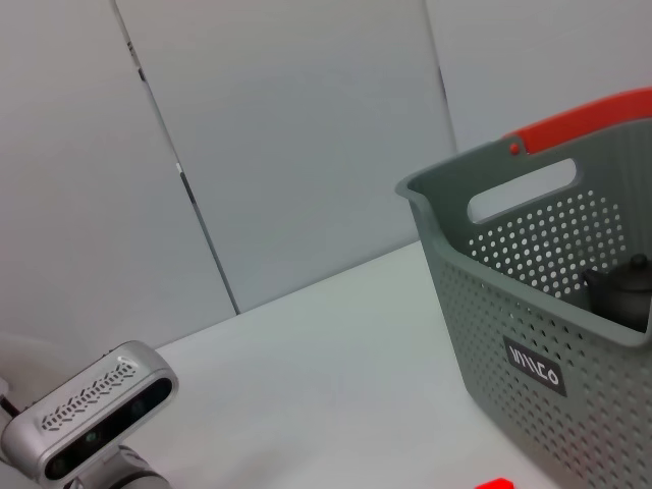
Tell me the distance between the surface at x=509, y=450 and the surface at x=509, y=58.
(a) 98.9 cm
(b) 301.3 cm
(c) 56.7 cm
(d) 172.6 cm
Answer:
(c) 56.7 cm
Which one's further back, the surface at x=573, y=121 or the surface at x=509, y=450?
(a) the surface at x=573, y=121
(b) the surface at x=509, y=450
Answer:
(a) the surface at x=573, y=121
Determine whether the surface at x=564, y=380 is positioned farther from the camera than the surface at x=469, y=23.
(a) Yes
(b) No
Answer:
(b) No
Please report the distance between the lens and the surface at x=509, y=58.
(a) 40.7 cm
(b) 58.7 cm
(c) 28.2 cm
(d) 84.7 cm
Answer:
(d) 84.7 cm
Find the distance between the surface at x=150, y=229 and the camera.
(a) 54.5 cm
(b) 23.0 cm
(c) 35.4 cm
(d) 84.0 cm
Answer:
(d) 84.0 cm
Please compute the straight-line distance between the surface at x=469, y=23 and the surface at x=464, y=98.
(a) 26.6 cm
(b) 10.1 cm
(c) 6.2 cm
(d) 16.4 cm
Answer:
(b) 10.1 cm
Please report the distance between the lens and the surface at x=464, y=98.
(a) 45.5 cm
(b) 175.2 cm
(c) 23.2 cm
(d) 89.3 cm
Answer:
(d) 89.3 cm
